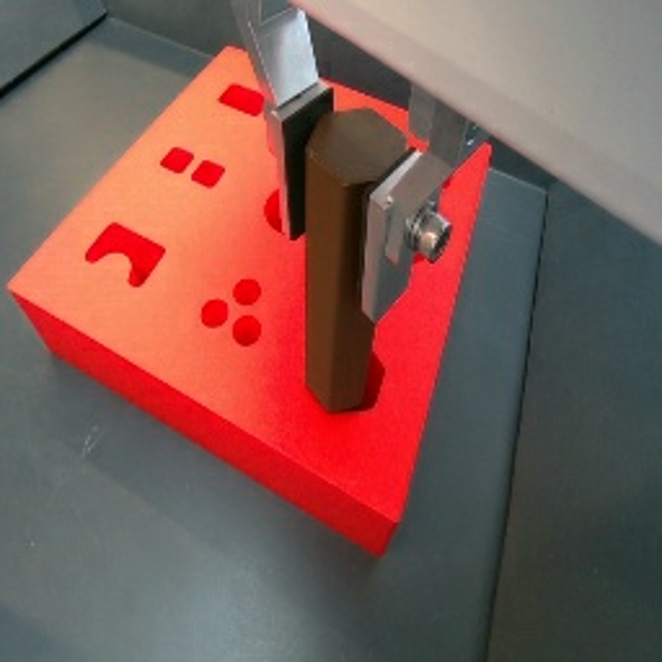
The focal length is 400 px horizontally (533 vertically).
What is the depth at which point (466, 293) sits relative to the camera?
30.1 cm

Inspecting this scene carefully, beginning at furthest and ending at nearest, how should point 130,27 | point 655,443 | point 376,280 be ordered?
point 130,27 > point 655,443 > point 376,280

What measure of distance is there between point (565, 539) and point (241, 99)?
0.31 metres

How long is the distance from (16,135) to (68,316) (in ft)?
0.77

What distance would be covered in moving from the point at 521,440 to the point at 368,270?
162mm

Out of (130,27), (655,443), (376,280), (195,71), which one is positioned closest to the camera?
(376,280)

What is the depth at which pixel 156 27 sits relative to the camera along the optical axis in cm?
44.1

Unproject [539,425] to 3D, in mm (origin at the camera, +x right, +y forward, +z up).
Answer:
(128, 238, -42)

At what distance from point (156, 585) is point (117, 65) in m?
0.39

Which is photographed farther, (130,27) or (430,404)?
(130,27)

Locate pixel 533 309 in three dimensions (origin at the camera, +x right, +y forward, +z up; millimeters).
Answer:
(153, 291, 12)

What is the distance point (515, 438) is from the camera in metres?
0.25

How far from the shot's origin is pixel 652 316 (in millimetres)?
223

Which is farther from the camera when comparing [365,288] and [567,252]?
[567,252]

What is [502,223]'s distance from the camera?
0.34m

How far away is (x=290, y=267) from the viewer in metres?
0.24

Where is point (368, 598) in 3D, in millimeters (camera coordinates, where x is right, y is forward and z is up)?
(23, 206, -103)

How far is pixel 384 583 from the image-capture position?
21.0 centimetres

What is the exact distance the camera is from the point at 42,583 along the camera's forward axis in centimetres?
20.2

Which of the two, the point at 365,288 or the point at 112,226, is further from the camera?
the point at 112,226

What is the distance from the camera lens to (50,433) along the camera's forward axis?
0.24 m

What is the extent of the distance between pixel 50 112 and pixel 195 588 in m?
0.36

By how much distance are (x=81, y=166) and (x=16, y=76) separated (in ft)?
0.42
